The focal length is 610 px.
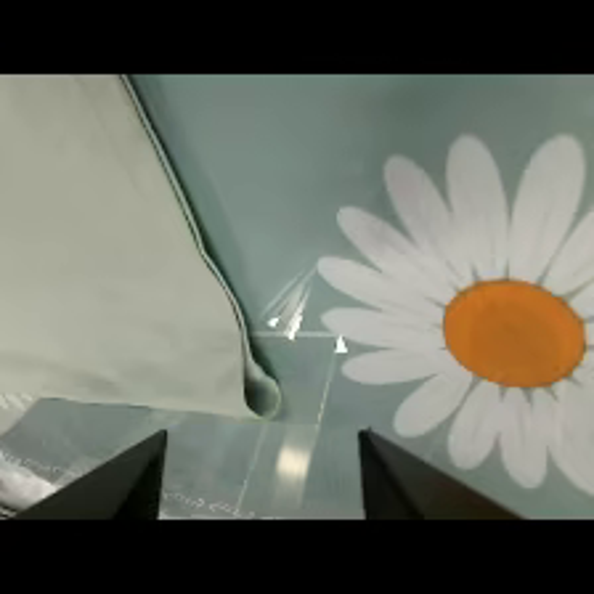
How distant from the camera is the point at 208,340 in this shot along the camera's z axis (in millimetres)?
241

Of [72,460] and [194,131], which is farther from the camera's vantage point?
[72,460]

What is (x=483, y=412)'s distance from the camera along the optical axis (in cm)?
19.2

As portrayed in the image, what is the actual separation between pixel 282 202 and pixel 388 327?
0.051m

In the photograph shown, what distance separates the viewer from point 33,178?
239 mm

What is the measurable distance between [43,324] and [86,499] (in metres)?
0.175

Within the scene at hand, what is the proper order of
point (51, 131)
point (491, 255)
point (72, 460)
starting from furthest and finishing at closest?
point (72, 460)
point (51, 131)
point (491, 255)

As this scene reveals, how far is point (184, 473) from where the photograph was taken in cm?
31.1

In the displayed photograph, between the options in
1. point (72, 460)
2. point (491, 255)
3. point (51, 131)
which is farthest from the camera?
point (72, 460)

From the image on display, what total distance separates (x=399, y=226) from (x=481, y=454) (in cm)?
8.5

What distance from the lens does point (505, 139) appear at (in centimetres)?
14.5

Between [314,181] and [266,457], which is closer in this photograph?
[314,181]

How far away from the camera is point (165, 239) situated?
0.220 m

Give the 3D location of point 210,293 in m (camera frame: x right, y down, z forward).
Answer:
(-0.017, -0.014, 0.225)

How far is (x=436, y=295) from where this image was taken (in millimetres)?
177

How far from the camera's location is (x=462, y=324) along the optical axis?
177 millimetres

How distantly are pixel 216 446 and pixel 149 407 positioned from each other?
3.8 cm

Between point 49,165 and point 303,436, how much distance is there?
144 mm

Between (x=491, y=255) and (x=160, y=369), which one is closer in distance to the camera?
(x=491, y=255)

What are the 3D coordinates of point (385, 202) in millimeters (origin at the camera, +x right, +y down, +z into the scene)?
(36, -36, 169)

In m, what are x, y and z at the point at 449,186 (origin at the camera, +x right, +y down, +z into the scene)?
(0.050, -0.037, 0.157)

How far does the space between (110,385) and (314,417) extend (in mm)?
114

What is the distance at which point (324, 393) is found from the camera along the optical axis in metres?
0.224
